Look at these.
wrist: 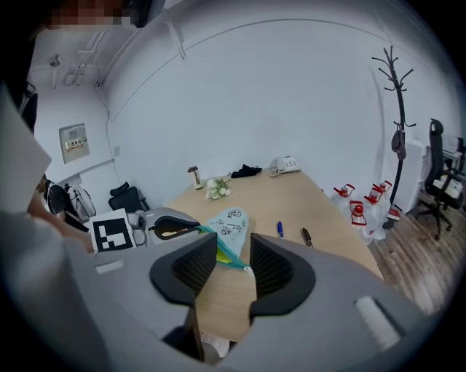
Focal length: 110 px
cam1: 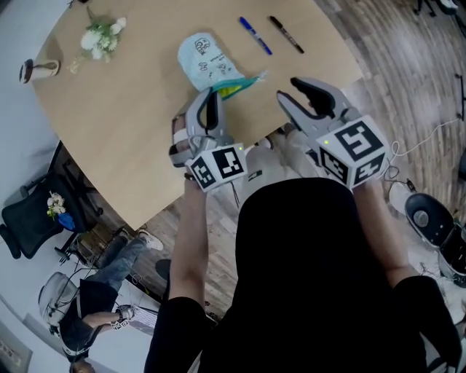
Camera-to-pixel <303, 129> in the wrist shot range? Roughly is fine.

0.75 metres

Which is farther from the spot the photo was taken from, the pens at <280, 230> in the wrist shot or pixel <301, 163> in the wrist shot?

pixel <301, 163> in the wrist shot

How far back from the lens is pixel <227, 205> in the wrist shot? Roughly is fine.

0.55 metres

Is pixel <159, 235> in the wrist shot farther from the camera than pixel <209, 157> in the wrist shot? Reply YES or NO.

NO

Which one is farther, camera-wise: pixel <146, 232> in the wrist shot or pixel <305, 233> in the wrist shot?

pixel <305, 233> in the wrist shot

